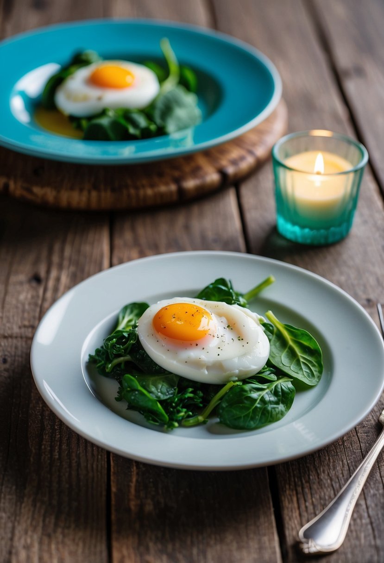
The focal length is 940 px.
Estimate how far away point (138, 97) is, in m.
0.879
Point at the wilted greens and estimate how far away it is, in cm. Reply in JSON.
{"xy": [207, 397], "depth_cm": 56.3}
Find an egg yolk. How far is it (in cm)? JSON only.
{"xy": [183, 321], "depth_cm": 57.7}
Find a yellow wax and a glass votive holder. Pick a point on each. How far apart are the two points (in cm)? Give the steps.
Yellow wax: pixel (317, 185), depth ≈ 73.7 cm
Glass votive holder: pixel (317, 184), depth ≈ 73.6 cm
Offset across the image ≈ 0.1 cm
Depth offset = 73.7 − 73.6 = 0.1 cm
Straight-line distance = √(offset across the image² + depth offset²) = √(0.1² + 0.1²) = 0.1 cm
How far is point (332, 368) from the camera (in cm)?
58.0
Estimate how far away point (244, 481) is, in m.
0.546
